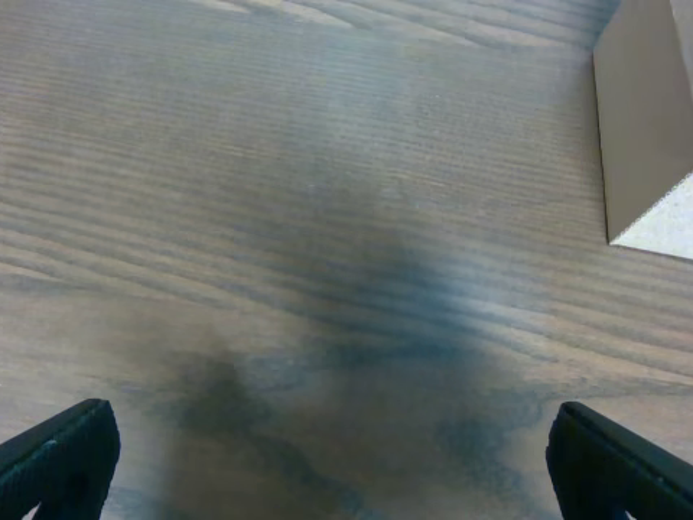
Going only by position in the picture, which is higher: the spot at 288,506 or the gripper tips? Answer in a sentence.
In the picture, the gripper tips appear higher than the spot at 288,506.
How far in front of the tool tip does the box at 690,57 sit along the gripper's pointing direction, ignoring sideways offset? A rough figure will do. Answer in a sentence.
The forward distance from the fingertips along the gripper's axis to the box at 690,57 is 0.11m.
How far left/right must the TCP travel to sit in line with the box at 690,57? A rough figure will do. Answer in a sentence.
To be in line with the box at 690,57, the fingertips should slide 0.13m right.
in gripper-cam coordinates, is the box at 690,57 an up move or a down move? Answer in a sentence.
The gripper, to aim squarely at the box at 690,57, must move in the image up.
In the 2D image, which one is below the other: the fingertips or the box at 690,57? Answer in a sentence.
The fingertips appear below the box at 690,57 in the 2D image.
